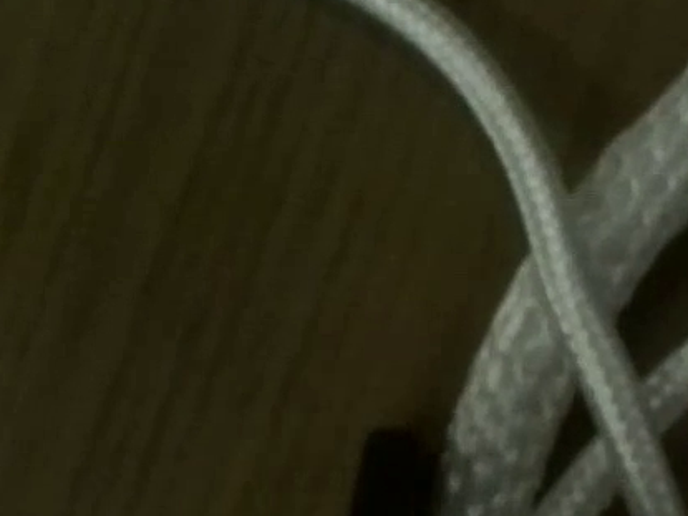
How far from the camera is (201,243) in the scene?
167mm

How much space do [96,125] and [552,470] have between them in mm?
77

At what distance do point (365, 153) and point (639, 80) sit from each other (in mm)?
38

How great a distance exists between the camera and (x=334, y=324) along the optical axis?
16.6 centimetres

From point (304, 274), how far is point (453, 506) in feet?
0.123

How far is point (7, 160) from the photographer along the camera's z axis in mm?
169

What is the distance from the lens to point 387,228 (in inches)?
6.47

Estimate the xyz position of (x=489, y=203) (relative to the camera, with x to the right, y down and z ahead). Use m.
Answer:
(0.020, -0.007, 0.163)

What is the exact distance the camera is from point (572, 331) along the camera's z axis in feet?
0.470

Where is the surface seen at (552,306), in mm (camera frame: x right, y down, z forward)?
(25, 6, 145)

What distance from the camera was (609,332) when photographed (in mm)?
142

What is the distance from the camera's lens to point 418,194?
164 mm

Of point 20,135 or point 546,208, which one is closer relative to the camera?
point 546,208

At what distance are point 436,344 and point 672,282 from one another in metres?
0.033

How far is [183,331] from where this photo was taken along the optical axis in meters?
0.168

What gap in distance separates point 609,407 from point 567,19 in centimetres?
5.4

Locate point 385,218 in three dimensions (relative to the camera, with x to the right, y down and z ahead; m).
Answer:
(0.006, -0.005, 0.164)

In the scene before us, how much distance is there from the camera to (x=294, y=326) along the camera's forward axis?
0.545ft

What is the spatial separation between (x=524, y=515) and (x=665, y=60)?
6.3cm
